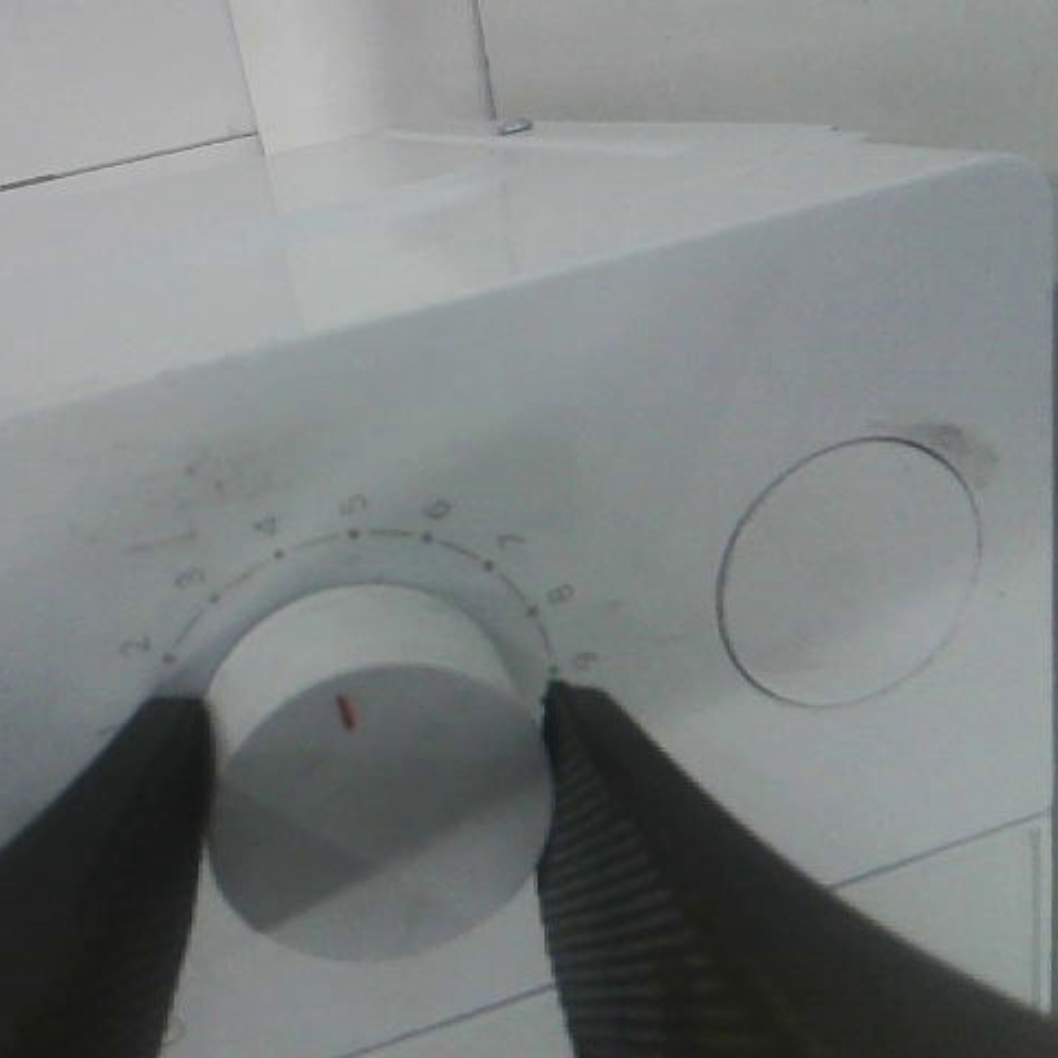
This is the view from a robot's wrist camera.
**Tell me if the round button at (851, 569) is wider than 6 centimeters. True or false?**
false

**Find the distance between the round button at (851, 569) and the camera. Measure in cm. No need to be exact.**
Close to 13 centimeters.

